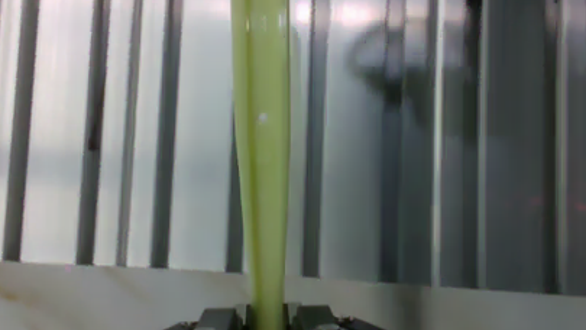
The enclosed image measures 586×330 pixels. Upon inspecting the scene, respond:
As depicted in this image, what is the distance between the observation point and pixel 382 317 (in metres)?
0.333

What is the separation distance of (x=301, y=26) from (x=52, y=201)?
16.3 cm

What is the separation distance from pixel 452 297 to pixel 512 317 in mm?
31

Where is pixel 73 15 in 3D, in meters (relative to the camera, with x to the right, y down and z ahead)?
(-0.121, -0.083, 0.355)

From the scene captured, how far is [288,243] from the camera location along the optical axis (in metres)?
0.342

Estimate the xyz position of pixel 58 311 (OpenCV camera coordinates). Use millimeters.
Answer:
(-123, 77, 345)

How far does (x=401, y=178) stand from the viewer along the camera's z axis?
0.340 meters

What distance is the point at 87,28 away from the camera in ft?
1.163

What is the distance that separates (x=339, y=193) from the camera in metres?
0.341

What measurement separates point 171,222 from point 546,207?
7.57 inches

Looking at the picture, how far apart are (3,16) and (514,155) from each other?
285mm

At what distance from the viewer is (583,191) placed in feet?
1.094

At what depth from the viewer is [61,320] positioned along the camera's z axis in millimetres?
345

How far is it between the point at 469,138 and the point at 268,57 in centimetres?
19.6

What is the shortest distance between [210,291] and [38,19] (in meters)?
0.178

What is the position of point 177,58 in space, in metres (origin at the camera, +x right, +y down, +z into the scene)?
(-0.063, -0.058, 0.354)

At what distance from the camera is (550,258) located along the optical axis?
333mm

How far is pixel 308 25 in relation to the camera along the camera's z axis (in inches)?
13.64
